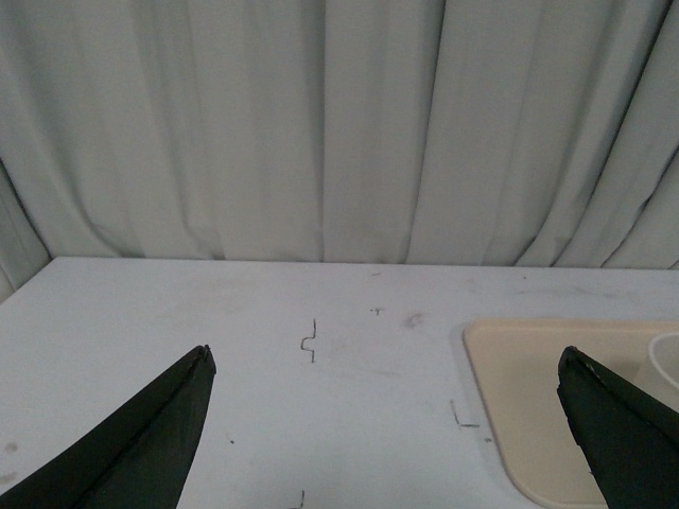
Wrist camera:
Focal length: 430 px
> Which is nearer in depth, pixel (290, 100) or pixel (423, 280)?
pixel (290, 100)
> Which is nearer in depth, pixel (127, 285) or pixel (232, 98)?
pixel (232, 98)
> How far into the scene is pixel (455, 136), counting from the camera? Use m. Roughly is fine. Number only.
0.48
> What's the range from the camera to pixel (88, 369)? Use m. Roughly is fine. Number only.
0.44
